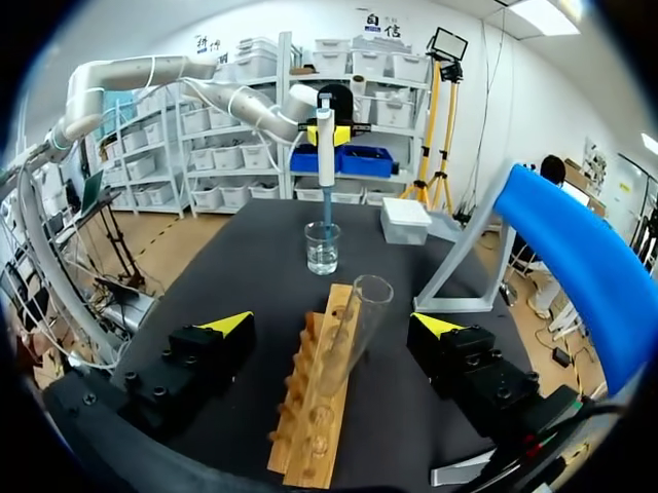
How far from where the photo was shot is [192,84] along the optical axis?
421mm

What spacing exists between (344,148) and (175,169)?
81.73 inches

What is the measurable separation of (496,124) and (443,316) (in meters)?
2.60

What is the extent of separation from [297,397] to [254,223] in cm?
46.8

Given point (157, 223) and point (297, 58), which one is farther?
point (157, 223)

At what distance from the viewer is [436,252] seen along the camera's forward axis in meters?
0.48

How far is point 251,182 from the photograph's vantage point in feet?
6.83

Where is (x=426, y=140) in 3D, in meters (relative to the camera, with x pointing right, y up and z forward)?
(0.722, 0.773, 1.447)

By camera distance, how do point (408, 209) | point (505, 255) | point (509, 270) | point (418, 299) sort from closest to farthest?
point (505, 255), point (418, 299), point (408, 209), point (509, 270)

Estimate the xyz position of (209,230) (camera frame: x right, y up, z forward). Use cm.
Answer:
(-125.9, 9.4, 195.4)

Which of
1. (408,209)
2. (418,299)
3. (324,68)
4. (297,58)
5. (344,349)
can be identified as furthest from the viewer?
(297,58)

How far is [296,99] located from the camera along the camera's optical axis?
0.45 m

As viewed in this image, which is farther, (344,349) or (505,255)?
(505,255)

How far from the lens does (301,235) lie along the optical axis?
0.53 m

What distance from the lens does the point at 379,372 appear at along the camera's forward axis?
0.812 feet

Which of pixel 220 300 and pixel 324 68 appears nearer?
pixel 220 300

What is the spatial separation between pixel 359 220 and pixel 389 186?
5.772ft

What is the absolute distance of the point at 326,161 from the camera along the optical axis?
1.020 ft

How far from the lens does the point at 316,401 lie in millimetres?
149

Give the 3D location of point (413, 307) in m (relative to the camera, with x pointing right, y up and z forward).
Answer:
(0.138, -0.116, 0.341)

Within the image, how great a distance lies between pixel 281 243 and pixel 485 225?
16.28 inches

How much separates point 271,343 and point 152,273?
1817mm

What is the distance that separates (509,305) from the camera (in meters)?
1.23
